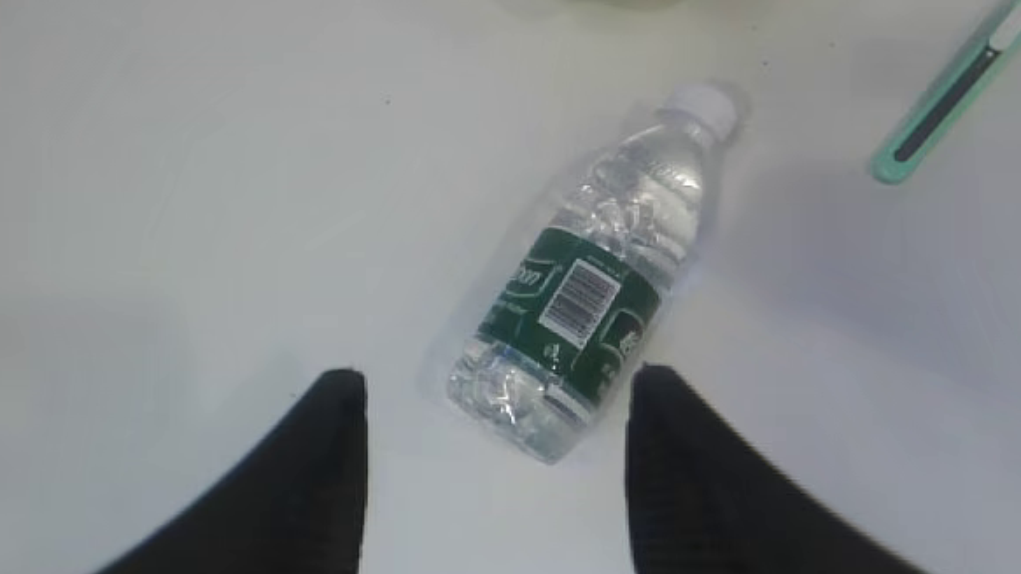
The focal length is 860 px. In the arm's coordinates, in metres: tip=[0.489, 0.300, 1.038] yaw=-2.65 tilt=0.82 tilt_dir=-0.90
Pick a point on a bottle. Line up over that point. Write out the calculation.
Bottle: at (573, 314)
Spot straight below the gripper: (607, 544)
Offset right in the picture ≈ -0.005 m
Offset up in the picture ≈ 0.081 m
Picture right, in the arm's axes = (cos(yaw), sin(yaw)) = (cos(-2.65), sin(-2.65)) = (-0.882, -0.472)
Picture up, in the arm's axes = (-sin(yaw), cos(yaw)) = (0.472, -0.882)
Move = offset right * picture right + offset up * picture up = -0.005 * (-0.882, -0.472) + 0.081 * (0.472, -0.882) = (0.043, -0.069) m
New position = tip + move = (0.489, 0.300) + (0.043, -0.069) = (0.532, 0.231) m
Distance to move = sqrt(0.043^2 + (-0.069)^2) = 0.081 m
Lined up before moving (within 0.02 m)? 0.081 >= 0.02, so no
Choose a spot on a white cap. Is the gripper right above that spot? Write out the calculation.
White cap: at (710, 104)
Spot straight below the gripper: (607, 544)
Offset right in the picture ≈ 0.057 m
Offset up in the picture ≈ 0.179 m
Picture right, in the arm's axes = (cos(yaw), sin(yaw)) = (cos(-2.65), sin(-2.65)) = (-0.882, -0.472)
Picture up, in the arm's axes = (-sin(yaw), cos(yaw)) = (0.472, -0.882)
Move = offset right * picture right + offset up * picture up = 0.057 * (-0.882, -0.472) + 0.179 * (0.472, -0.882) = (0.034, -0.185) m
New position = tip + move = (0.489, 0.300) + (0.034, -0.185) = (0.523, 0.115) m
Distance to move = sqrt(0.034^2 + (-0.185)^2) = 0.188 m
Lined up (within 0.02 m)? 0.188 >= 0.02, so no
